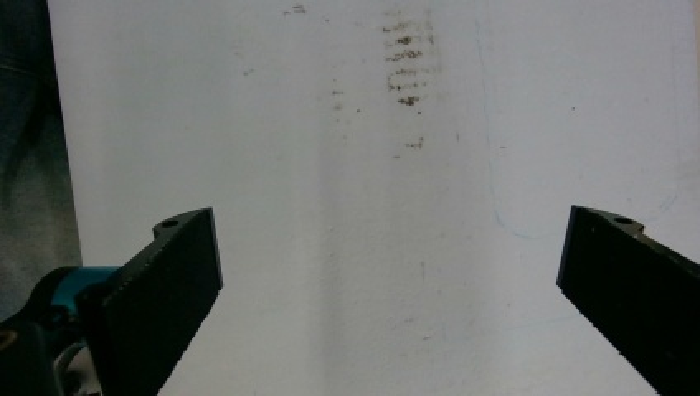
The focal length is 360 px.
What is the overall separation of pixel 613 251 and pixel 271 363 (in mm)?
241

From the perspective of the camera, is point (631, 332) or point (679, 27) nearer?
point (631, 332)

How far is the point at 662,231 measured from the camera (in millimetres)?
311

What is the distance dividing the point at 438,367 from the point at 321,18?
28.0cm

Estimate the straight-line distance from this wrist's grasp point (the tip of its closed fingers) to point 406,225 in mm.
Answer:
166

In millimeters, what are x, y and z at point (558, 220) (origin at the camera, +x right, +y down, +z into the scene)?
(173, 19, 295)

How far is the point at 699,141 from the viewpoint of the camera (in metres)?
0.315

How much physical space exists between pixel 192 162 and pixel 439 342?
229 mm

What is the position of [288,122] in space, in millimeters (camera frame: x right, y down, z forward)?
(-44, -54, 258)

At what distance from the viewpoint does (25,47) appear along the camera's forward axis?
320mm

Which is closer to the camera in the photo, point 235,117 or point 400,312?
point 235,117

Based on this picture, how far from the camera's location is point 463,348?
0.932 ft

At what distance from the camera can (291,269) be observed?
0.856 feet

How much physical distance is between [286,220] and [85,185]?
0.446 ft

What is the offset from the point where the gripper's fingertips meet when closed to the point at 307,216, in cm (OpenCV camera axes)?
(-3.9, 0.8, 15.0)

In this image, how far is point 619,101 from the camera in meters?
0.301

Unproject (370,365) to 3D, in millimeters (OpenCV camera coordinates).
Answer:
(16, 128, 272)

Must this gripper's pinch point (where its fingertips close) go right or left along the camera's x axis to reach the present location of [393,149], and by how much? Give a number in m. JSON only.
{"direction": "right", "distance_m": 0.025}

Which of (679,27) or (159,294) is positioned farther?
(679,27)

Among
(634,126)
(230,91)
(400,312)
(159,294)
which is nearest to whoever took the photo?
(159,294)

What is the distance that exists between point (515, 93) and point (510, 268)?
0.141 meters

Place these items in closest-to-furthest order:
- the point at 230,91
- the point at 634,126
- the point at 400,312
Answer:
the point at 230,91
the point at 400,312
the point at 634,126

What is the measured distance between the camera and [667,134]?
309 mm

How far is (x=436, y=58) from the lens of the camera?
0.900ft

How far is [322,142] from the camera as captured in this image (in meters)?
0.262

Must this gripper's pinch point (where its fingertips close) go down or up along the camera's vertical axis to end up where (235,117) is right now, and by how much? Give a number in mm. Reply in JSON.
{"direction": "up", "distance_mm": 63}

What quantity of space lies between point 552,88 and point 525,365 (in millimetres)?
229
